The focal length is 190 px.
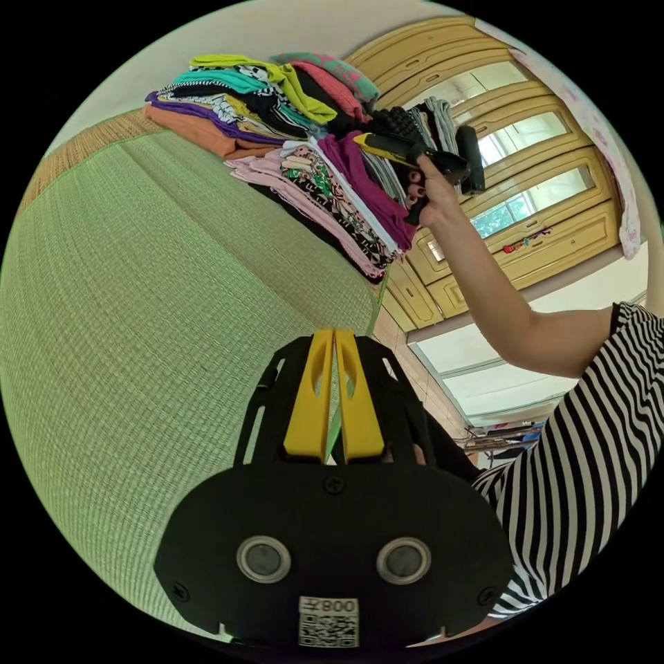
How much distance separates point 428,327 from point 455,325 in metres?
0.28

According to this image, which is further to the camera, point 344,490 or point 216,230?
point 216,230

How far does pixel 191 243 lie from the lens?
0.24 m

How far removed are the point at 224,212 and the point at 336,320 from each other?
12.38 inches

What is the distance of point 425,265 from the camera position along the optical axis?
1.28m

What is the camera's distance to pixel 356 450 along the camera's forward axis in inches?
2.44

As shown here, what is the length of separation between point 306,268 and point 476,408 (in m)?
3.51

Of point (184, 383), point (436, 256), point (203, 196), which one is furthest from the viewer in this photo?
point (436, 256)

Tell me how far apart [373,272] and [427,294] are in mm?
1164

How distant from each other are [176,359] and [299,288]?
24.4cm

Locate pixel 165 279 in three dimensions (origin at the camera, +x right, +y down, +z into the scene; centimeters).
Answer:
(-23.7, -8.1, 20.5)

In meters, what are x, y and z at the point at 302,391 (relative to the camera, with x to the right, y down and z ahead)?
(-0.014, 0.023, 0.082)

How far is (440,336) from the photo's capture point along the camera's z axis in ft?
5.47

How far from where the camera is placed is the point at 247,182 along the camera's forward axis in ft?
1.13

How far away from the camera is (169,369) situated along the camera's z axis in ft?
0.61

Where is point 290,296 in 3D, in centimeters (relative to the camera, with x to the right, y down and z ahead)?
(-8.0, -7.5, 34.4)

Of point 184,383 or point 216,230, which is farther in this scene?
point 216,230

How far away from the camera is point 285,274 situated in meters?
0.35

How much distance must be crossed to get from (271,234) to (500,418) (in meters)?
4.31

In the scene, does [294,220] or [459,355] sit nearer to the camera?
[294,220]

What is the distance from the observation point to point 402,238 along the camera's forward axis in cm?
43.6

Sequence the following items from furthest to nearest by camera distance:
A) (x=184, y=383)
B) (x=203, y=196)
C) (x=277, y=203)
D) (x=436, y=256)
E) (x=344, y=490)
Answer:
(x=436, y=256) > (x=277, y=203) > (x=203, y=196) > (x=184, y=383) > (x=344, y=490)

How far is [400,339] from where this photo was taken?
189.1 cm
